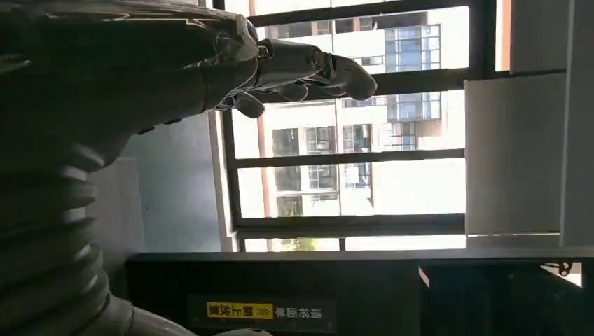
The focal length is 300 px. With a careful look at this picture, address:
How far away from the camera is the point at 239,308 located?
1.287ft

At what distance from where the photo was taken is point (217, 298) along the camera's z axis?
1.317 ft

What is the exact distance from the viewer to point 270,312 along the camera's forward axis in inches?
14.99
